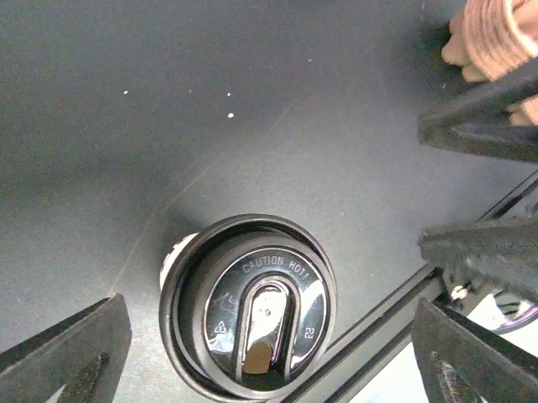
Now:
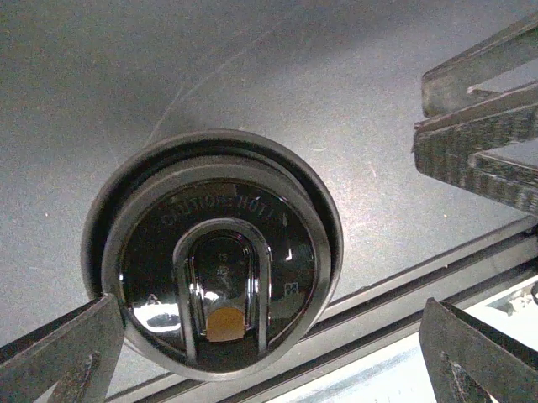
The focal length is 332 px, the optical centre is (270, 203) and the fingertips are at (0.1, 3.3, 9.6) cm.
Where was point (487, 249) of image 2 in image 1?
[408, 295]
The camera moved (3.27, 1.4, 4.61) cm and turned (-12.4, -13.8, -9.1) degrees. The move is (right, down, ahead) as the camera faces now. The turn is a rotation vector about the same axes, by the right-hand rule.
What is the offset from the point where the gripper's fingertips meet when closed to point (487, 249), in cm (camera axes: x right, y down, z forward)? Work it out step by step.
Match in image 1: (408, 295)
Lens distortion: small
Corrected for the turn = (408, 295) rotated by (12.4, 13.8, 9.1) degrees = (492, 257)
Parallax in y = 257 - 249 = 8 px, too small to triangulate
Estimated depth ~ 27.9 cm
Right of the camera ~ 18.6 cm
Down from the camera ~ 3.9 cm
Offset = (right, down, depth) - fingertips = (18.6, 3.9, 27.9) - (0.1, 3.3, 9.6) = (18.5, 0.6, 18.3) cm
Between the fingers? no
